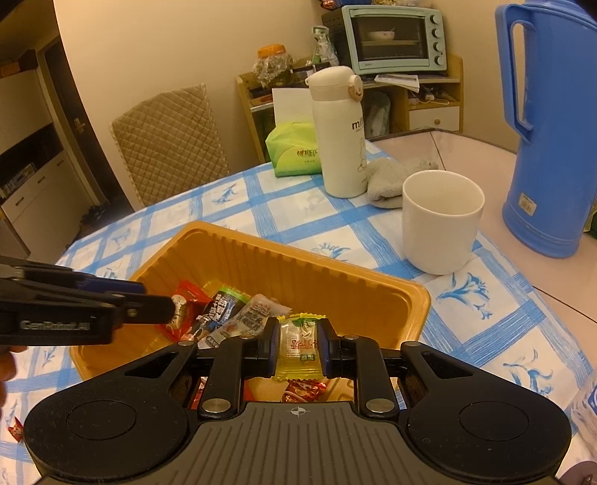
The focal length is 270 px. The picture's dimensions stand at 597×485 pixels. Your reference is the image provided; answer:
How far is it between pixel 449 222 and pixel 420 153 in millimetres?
336

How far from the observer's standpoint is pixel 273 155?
0.464 metres

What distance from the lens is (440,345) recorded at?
0.701 ft

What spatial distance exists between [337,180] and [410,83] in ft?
2.446

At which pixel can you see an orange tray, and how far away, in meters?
(299, 257), 0.233 meters

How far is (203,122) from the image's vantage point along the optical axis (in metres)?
0.974

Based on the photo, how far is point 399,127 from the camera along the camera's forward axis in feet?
3.245

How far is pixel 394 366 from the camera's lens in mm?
86

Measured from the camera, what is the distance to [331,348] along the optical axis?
10.0cm

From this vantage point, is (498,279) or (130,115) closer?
(498,279)

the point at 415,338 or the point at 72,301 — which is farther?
the point at 415,338

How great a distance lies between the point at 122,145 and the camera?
2.981ft

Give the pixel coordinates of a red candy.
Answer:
(18, 427)

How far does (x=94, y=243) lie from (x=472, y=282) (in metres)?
0.668

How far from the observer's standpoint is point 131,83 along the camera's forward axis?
0.912 meters

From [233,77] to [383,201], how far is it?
107.0 centimetres

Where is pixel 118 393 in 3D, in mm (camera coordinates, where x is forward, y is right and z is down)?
(54, -45, 34)

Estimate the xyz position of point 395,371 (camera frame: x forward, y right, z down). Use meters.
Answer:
(0.087, 0.034, 0.039)

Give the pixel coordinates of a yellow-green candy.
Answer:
(299, 347)
